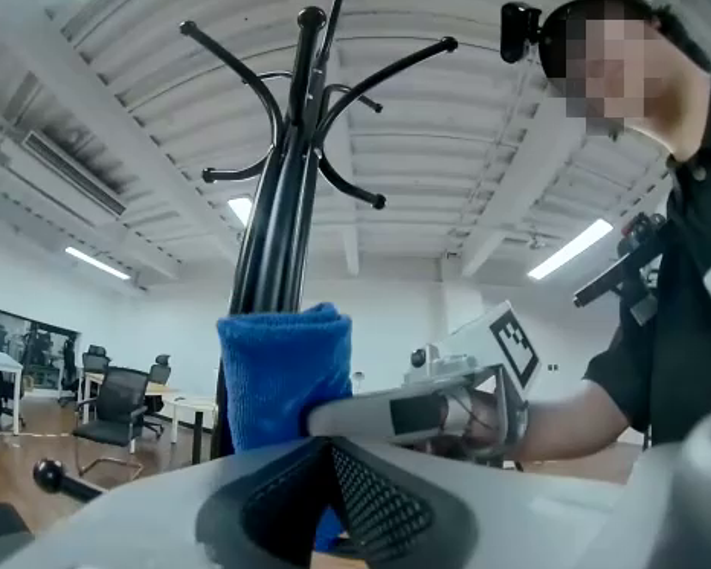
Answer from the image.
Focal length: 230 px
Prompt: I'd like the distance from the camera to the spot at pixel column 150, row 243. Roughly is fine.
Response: 2.97 metres

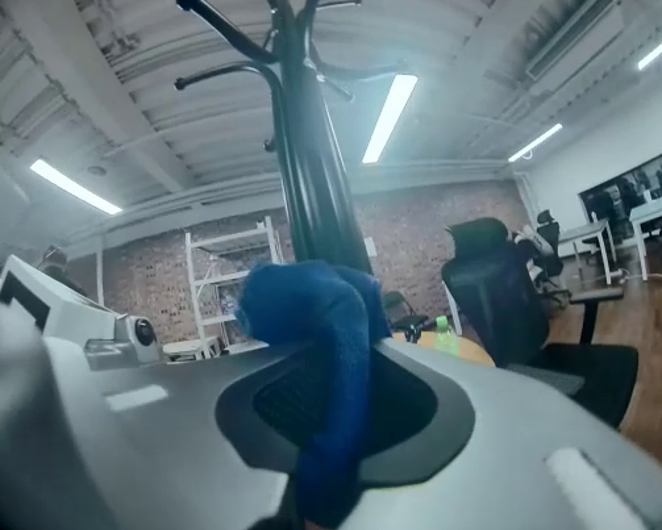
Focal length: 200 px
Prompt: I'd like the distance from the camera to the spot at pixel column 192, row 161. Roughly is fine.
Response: 2.13 metres

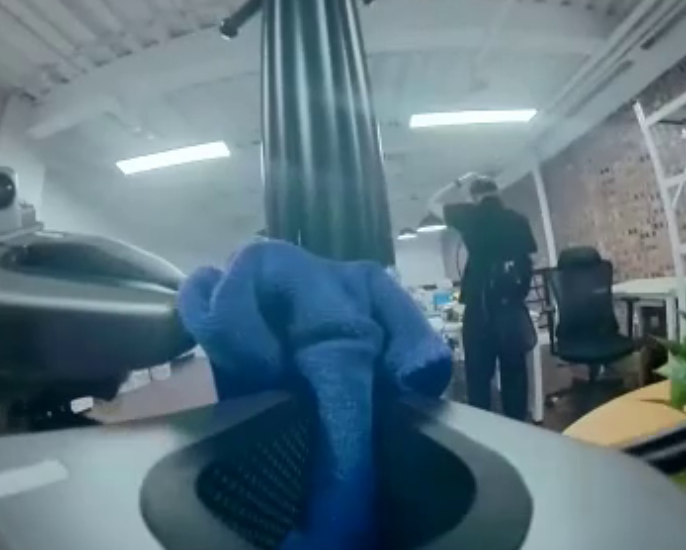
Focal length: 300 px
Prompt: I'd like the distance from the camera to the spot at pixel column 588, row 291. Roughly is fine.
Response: 1.95 metres

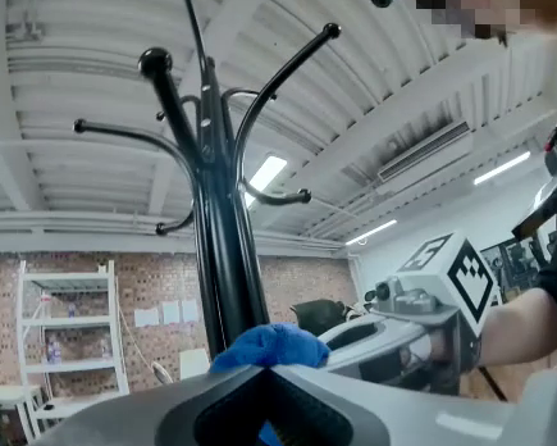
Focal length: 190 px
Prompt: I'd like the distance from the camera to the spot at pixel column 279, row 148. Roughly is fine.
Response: 2.27 metres

